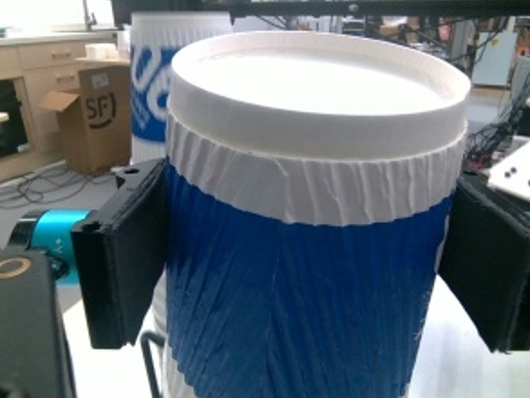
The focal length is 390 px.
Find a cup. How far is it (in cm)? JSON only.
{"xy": [312, 216], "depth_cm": 6.6}
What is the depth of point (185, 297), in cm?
8.5
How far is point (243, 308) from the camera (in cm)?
7.4
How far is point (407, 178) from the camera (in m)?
0.068
